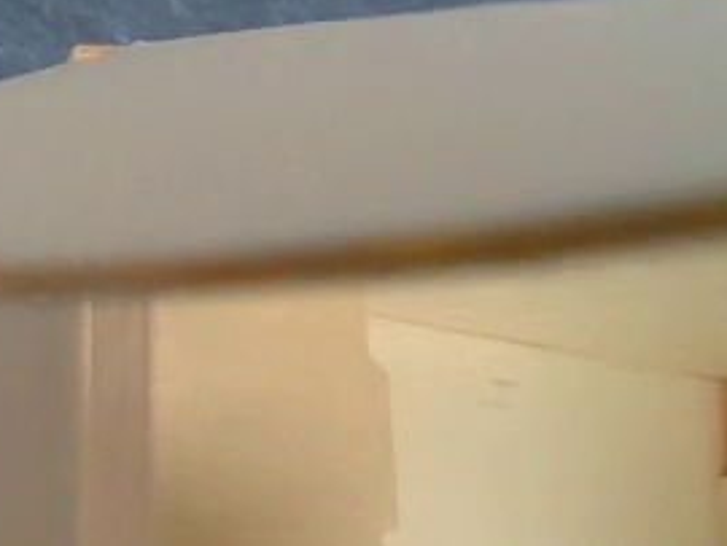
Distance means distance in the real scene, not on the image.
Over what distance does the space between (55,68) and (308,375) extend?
0.177ft

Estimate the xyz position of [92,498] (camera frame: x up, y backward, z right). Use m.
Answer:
(-0.019, -0.088, -0.023)

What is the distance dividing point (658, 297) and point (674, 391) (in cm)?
3.9

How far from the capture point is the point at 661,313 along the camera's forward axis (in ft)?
0.54

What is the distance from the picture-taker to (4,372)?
10.6 cm

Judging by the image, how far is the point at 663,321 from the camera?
0.17 metres

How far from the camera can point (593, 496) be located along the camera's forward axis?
17.4 centimetres

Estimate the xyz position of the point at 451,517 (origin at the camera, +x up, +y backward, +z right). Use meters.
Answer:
(-0.035, -0.154, 0.012)

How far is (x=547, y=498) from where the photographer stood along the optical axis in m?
0.17

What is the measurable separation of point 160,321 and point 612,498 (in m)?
0.11

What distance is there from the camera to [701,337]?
17.5 centimetres

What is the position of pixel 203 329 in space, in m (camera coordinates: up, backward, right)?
(-0.005, -0.096, -0.015)

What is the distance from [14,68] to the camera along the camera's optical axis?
138mm

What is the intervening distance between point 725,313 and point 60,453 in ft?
0.35

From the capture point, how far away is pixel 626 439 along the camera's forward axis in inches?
7.13

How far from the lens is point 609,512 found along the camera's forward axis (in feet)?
0.58

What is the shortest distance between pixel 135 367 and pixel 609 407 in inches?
4.23
